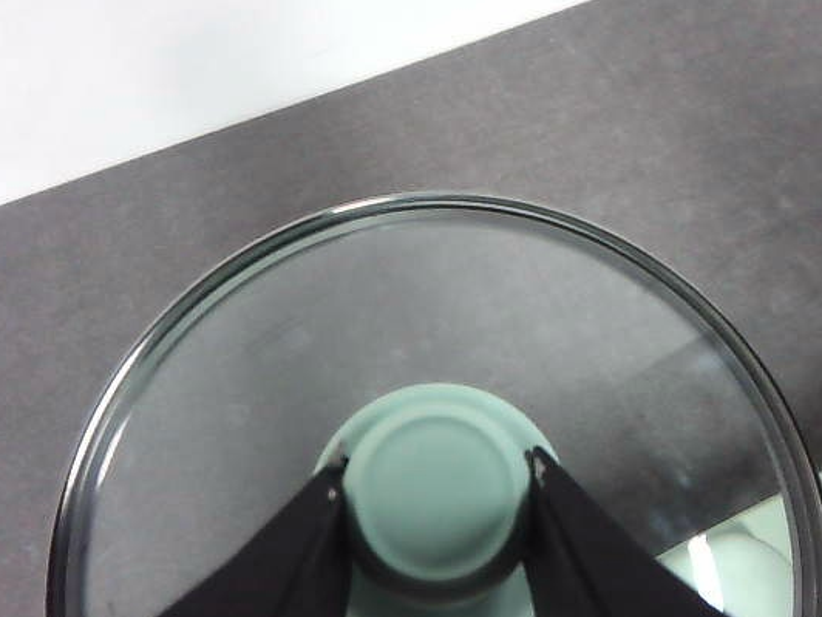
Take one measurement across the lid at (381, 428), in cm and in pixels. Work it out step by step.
Real span: about 15.8 cm
Endpoints: (85, 431), (794, 426)
Span in the image = sqrt((794 - 85)^2 + (431 - 426)^2) = 709 px
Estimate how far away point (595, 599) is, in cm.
7.8
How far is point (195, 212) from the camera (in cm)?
47.2
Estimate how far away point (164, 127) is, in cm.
47.9
